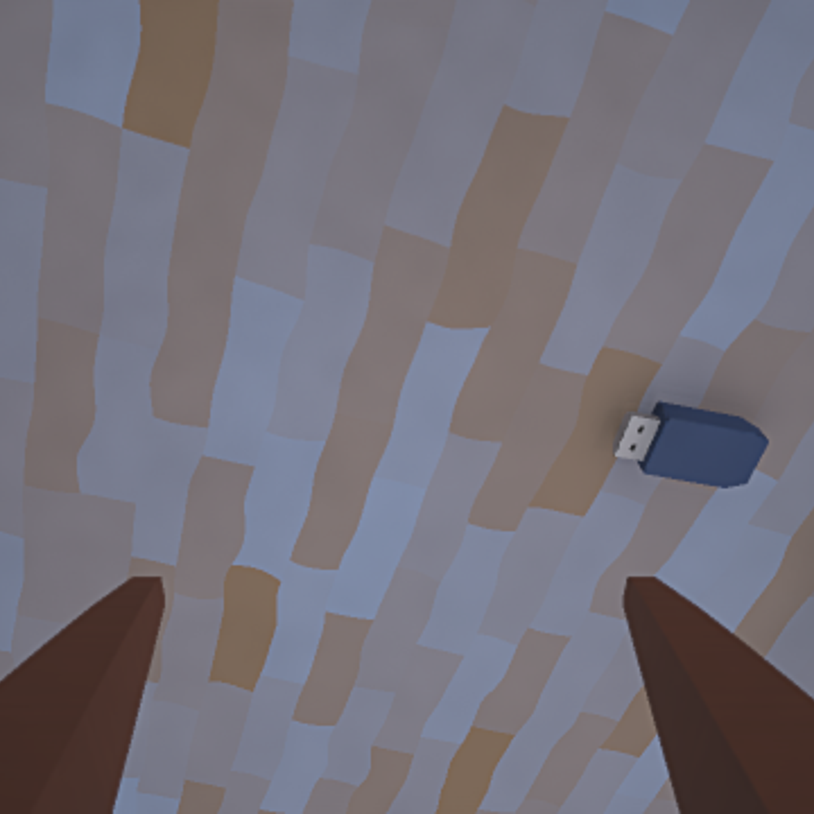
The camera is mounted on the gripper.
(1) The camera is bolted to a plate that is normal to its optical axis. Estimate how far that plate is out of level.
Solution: 29°
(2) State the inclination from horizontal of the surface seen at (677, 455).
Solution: 0°
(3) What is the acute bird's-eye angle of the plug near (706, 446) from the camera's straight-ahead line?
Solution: 75°
